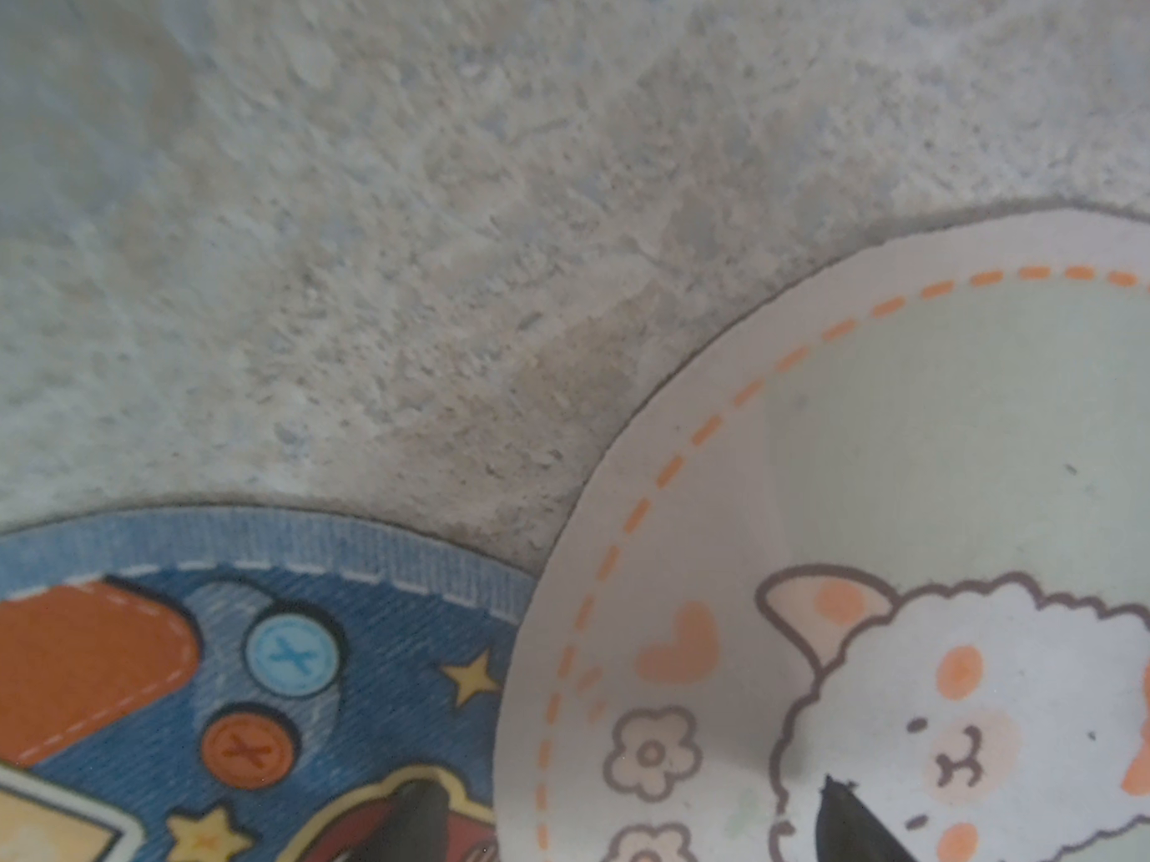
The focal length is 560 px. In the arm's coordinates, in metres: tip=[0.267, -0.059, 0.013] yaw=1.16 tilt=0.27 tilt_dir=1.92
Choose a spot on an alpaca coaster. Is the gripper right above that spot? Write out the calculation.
Alpaca coaster: pixel (983, 479)
Spot straight below the gripper: (636, 776)
Offset right in the picture ≈ 0.059 m
Offset up in the picture ≈ 0.048 m
Picture right, in the arm's axes = (cos(yaw), sin(yaw)) = (cos(1.16), sin(1.16)) = (0.399, 0.917)
Picture up, in the arm's axes = (-sin(yaw), cos(yaw)) = (-0.917, 0.399)
Move = offset right × picture right + offset up × picture up = 0.059 × (0.399, 0.917) + 0.048 × (-0.917, 0.399) = (-0.020, 0.073) m
Goal = tip + move = (0.267, -0.059) + (-0.020, 0.073) = (0.247, 0.014) m
Distance to move = √((-0.020)² + 0.073²) = 0.076 m
Lined up (within 0.02 m)? 0.076 ≥ 0.02, so no
